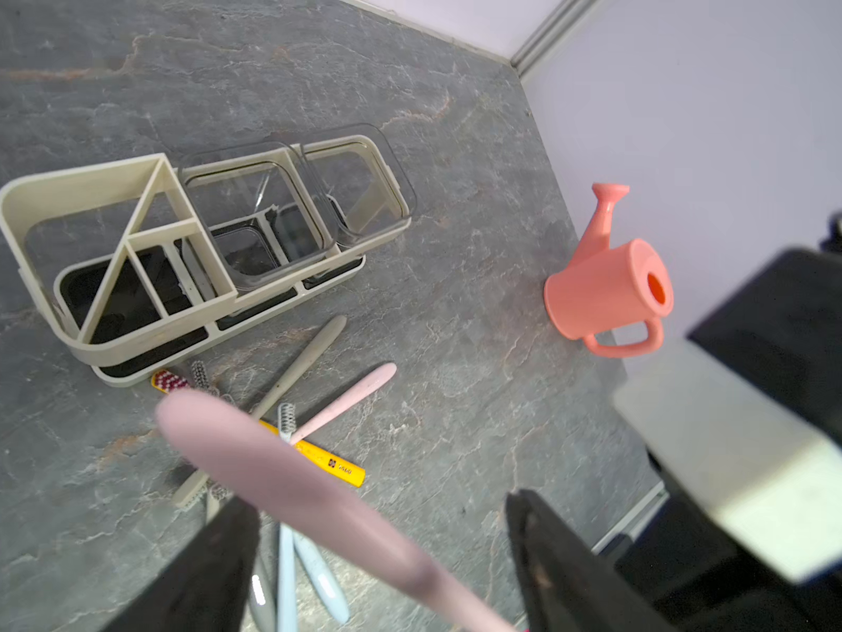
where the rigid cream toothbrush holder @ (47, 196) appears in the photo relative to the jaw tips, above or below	above
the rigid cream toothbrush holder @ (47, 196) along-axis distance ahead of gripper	4.2 in
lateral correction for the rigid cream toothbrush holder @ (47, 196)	left
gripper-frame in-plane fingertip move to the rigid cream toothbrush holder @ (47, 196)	6.0 in to the left and 2.3 in up
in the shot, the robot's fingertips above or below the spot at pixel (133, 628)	above
